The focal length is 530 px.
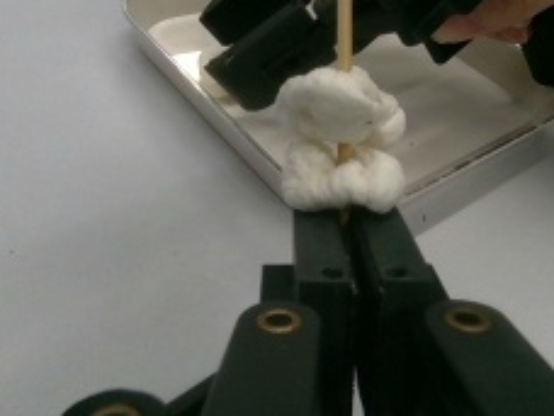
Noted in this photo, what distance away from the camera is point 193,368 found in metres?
0.13

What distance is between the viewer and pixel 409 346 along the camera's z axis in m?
0.07

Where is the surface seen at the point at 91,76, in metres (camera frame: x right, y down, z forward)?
(-0.071, -0.050, 0.203)

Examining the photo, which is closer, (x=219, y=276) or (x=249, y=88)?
(x=219, y=276)

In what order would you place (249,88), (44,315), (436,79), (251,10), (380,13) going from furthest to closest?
(436,79) → (251,10) → (249,88) → (380,13) → (44,315)

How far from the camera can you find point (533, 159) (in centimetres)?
21.3

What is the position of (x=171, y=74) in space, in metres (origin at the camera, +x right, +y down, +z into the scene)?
(-0.039, -0.049, 0.195)

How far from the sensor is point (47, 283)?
0.14 metres

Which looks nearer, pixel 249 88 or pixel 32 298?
pixel 32 298

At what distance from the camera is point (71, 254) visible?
0.483 ft

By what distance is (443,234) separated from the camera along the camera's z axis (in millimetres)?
176

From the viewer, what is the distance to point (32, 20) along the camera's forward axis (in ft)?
0.73

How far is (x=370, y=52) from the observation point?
0.809 ft

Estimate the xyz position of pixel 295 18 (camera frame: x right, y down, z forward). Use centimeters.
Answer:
(0.6, -6.0, 16.5)

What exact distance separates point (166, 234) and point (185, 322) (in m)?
0.03

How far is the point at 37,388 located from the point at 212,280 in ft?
0.17

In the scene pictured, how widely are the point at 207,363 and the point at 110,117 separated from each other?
0.329 ft

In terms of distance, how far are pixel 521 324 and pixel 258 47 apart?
0.387ft

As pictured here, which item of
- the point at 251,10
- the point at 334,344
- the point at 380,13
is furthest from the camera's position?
the point at 251,10

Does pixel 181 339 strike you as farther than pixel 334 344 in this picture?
Yes

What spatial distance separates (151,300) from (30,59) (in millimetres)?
121

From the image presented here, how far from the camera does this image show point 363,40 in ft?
0.55

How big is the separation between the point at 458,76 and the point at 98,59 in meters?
0.16
